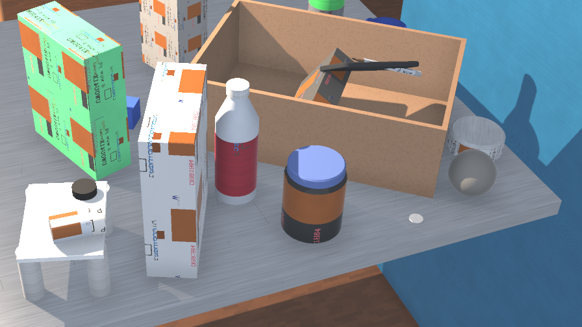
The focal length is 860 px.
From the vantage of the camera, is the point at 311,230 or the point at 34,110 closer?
the point at 311,230

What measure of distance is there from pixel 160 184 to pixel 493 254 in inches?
39.26

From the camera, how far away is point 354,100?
4.614ft

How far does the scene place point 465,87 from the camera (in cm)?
175.3

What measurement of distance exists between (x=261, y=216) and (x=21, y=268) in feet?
1.078

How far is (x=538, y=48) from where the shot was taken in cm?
151.2

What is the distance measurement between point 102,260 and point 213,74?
1.430 ft

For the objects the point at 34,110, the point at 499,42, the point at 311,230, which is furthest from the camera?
the point at 499,42

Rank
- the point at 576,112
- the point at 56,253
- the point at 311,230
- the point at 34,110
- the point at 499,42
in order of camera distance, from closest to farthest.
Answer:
the point at 56,253
the point at 311,230
the point at 34,110
the point at 576,112
the point at 499,42

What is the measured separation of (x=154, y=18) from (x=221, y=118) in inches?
13.70

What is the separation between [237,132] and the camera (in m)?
1.115

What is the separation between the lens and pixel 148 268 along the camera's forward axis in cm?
106.5

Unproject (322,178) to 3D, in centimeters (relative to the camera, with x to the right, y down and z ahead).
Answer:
(3.9, 1.9, 107.3)

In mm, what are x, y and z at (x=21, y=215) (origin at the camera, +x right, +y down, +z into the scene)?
(-361, 70, 1150)

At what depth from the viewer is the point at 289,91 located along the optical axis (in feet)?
4.648

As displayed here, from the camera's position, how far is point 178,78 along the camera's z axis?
3.433 feet

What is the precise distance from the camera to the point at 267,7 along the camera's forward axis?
4.604 ft

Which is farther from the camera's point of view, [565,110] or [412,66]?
[565,110]

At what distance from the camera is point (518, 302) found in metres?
1.736

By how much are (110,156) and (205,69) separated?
0.759 ft

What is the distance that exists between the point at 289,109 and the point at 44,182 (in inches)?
14.11

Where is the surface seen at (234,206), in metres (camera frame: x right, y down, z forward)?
(-0.078, 0.060, 1.188)

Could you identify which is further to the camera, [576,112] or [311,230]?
[576,112]
